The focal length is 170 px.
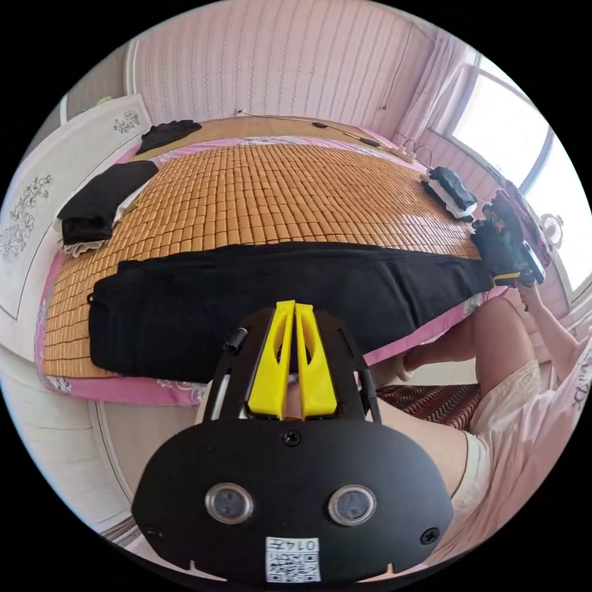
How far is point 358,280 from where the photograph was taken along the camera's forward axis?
0.992ft

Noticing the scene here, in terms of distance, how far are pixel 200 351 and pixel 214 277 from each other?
114 millimetres

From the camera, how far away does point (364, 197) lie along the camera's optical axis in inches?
19.57

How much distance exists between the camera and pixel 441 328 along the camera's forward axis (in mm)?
355

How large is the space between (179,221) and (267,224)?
0.23 meters

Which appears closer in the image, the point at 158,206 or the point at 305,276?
the point at 305,276

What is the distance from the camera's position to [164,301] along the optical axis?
0.738 feet

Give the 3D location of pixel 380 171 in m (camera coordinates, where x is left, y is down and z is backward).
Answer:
(-0.404, -0.638, -0.650)

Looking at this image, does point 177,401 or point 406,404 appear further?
point 406,404

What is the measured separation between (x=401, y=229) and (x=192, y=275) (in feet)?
1.82

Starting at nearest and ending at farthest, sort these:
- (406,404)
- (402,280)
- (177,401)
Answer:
(177,401)
(402,280)
(406,404)

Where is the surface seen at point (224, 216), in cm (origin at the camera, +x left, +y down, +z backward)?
(17.2, -20.0, -35.7)

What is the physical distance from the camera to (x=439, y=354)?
1.880ft

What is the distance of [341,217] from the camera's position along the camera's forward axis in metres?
0.41

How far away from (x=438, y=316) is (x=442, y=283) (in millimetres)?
96

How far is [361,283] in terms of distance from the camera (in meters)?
0.30

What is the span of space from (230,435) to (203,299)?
0.23 m

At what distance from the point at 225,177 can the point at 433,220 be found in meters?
0.79

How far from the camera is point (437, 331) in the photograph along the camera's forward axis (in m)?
0.35

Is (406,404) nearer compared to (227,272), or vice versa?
(227,272)

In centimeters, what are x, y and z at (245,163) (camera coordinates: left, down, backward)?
(19.2, -50.0, -49.1)

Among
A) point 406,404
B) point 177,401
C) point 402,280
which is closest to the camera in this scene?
point 177,401

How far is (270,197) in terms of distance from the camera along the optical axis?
41.4 centimetres
